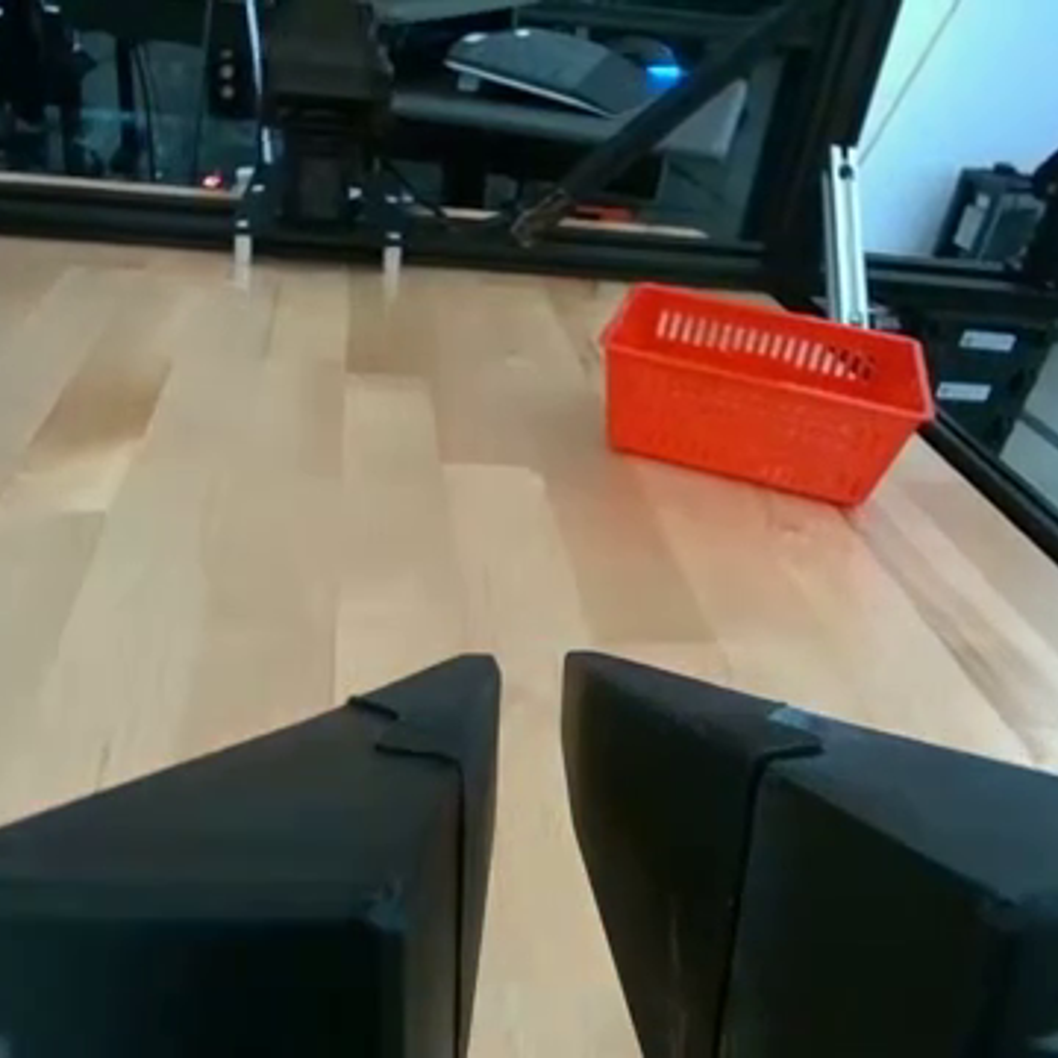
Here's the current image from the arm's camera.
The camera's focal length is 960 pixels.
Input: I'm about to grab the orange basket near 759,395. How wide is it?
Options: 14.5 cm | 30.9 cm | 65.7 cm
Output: 14.5 cm
